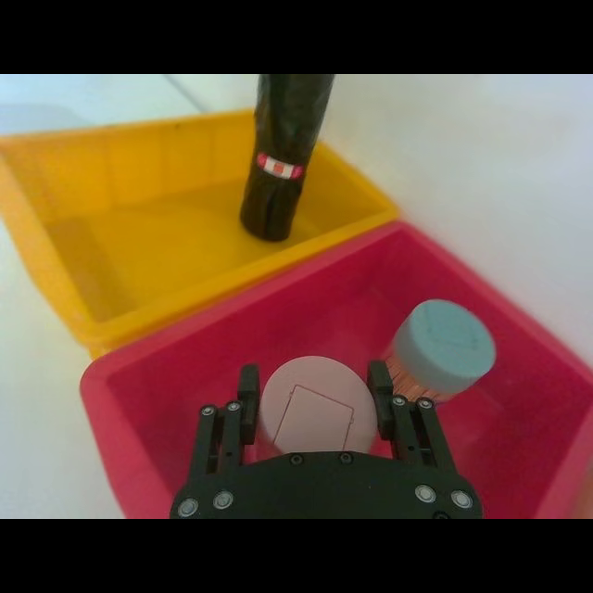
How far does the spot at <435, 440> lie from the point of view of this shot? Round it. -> Approx. 5 in.
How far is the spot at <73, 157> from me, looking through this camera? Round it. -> Approx. 10 in.
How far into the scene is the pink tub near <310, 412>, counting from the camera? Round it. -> Approx. 6 in.
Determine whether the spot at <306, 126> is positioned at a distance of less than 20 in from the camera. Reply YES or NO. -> YES.
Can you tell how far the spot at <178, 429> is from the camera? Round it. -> Approx. 8 in.
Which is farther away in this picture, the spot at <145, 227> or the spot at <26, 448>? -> The spot at <145, 227>.
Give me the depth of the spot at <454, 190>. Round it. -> Approx. 10 in.
